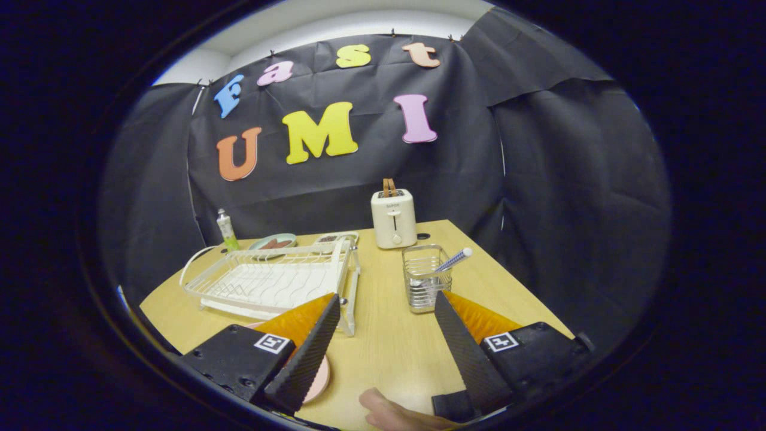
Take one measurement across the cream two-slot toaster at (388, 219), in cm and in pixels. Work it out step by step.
Real size ≈ 11.9 cm
Edges: (373, 221), (414, 216)
Apparent size = sqrt((414 - 373)^2 + (221 - 216)^2) = 41 px
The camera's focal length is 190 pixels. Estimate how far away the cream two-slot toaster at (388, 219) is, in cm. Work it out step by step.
Distance = focal length * real size / apparent size = 190 * 11.9 / 41 = 55.1 cm
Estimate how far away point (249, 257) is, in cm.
52.5
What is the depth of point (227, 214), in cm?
77.9
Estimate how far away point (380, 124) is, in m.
0.759
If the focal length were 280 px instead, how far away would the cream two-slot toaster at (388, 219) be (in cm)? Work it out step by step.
Distance = focal length * real size / apparent size = 280 * 11.9 / 41 = 81.3 cm
